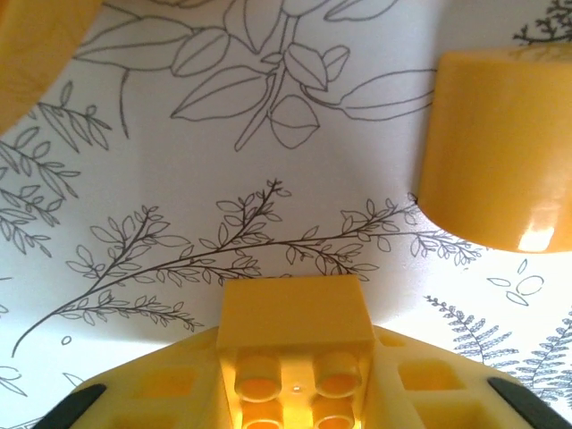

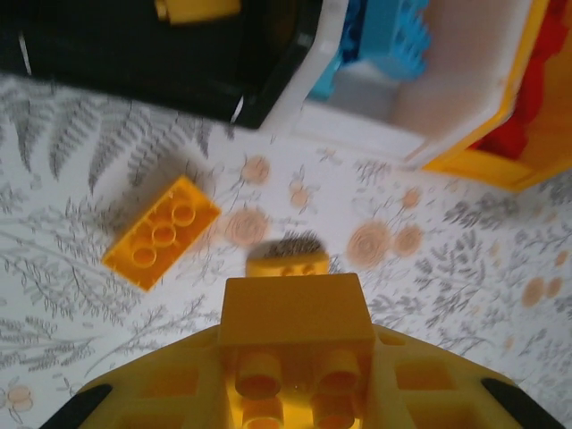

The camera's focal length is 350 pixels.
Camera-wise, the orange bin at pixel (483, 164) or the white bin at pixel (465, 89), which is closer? the white bin
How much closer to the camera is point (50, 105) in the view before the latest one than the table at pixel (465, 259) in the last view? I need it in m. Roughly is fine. 0.28 meters
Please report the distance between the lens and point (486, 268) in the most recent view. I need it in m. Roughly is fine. 0.36 meters
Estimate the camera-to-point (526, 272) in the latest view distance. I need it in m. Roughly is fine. 0.39 meters
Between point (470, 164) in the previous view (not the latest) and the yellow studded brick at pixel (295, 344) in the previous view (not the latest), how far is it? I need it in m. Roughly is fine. 0.05 meters
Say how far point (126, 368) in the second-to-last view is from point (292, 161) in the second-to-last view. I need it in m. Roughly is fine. 0.05 meters
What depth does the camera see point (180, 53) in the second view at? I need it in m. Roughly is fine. 0.19 meters
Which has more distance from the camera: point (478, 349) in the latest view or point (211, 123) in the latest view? point (478, 349) in the latest view
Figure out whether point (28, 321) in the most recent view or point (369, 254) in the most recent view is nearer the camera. point (28, 321) in the most recent view
